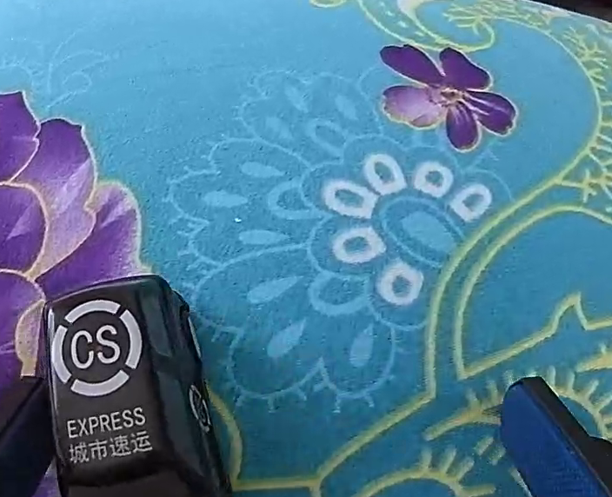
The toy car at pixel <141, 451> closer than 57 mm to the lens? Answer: No
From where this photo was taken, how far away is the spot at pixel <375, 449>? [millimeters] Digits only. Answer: 106
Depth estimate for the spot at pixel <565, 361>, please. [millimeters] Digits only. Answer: 116
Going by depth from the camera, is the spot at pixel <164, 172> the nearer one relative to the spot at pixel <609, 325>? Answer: No
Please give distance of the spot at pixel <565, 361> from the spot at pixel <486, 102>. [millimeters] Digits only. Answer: 84
